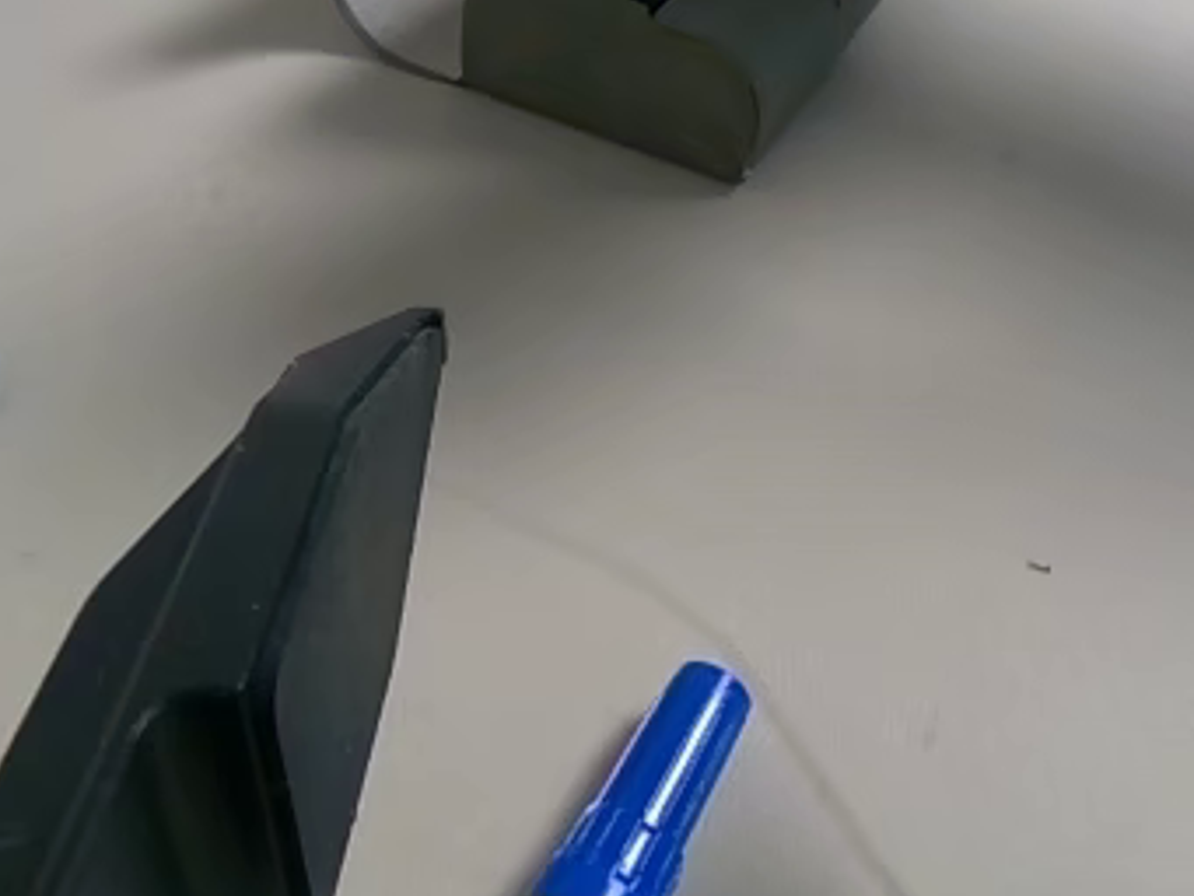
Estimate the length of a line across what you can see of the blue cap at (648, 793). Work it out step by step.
Real size ≈ 1.0 cm
Edge pixels: (609, 774), (697, 818)
Size in pixels = sqrt((697 - 609)^2 + (818 - 774)^2) = 98 px
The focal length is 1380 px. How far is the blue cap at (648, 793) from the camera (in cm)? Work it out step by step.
Depth = focal length * real size / size in pixels = 1380 * 1.0 / 98 = 14.1 cm
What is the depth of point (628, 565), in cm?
17.8
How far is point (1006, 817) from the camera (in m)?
0.157
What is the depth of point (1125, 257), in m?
0.232
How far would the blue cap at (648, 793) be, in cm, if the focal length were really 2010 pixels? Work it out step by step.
Depth = focal length * real size / size in pixels = 2010 * 1.0 / 98 = 20.5 cm
